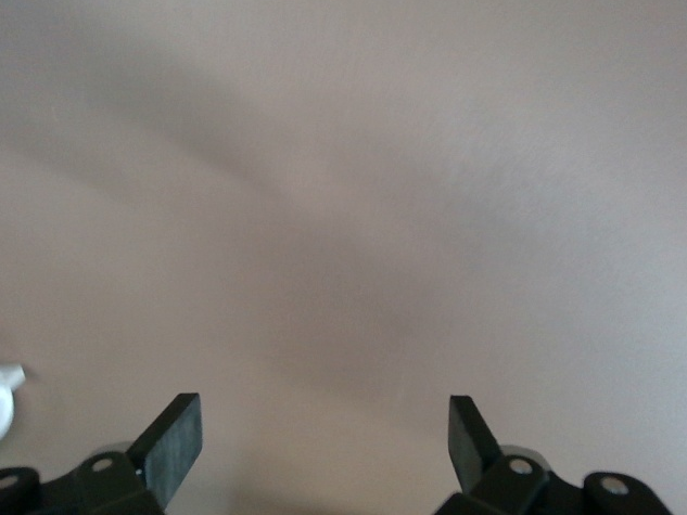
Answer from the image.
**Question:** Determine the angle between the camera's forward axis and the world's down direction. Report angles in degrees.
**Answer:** 27 degrees.

